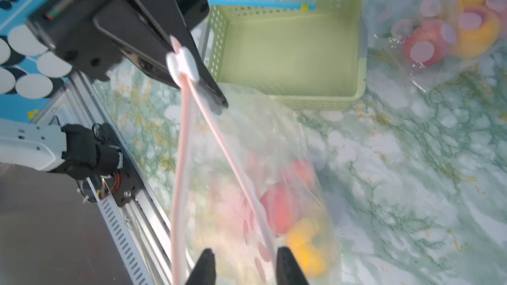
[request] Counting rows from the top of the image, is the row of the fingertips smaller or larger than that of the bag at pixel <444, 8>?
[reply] larger
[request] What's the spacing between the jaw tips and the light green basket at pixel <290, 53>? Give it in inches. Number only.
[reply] 17.6
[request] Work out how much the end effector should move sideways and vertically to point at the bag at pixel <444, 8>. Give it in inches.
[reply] 11.3 to the right, then 2.9 up
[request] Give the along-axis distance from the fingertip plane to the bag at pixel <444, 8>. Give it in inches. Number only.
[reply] 12.4
